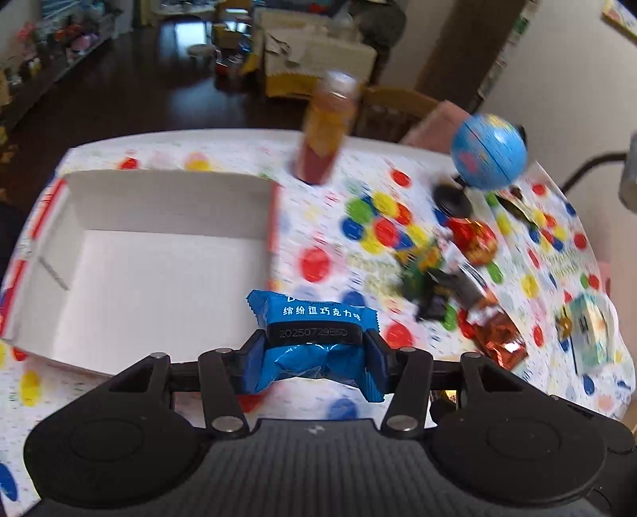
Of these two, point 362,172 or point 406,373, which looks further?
point 362,172

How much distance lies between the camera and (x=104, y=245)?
32.9 centimetres

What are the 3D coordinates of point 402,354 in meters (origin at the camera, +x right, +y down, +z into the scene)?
(0.032, 0.032, 0.102)

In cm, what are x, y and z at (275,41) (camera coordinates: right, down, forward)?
(-23.1, -129.0, 135.7)

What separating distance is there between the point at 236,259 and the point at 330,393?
19.8 centimetres

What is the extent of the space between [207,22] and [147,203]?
3256 mm

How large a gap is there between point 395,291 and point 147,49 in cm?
353.9

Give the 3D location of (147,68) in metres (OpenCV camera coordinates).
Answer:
(-1.527, -1.784, 1.946)

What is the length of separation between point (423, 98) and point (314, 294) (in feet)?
2.455

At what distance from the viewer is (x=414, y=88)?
1.863 metres

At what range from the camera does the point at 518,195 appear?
618 millimetres

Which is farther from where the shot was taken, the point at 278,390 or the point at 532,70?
the point at 532,70

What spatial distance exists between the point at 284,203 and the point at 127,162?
0.932 ft

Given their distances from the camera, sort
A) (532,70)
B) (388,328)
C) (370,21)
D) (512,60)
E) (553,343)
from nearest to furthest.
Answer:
(388,328) → (553,343) → (532,70) → (512,60) → (370,21)

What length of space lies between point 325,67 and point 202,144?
5.001ft

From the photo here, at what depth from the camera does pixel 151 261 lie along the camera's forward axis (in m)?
0.336

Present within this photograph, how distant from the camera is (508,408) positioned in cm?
5.6

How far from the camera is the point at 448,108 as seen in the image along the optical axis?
2.496 ft

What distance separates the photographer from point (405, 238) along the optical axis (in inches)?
17.85

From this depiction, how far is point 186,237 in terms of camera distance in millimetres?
365

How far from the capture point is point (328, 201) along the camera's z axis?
17.97 inches

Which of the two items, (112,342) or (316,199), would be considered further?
(316,199)

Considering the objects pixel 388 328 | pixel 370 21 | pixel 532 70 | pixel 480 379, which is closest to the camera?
pixel 480 379
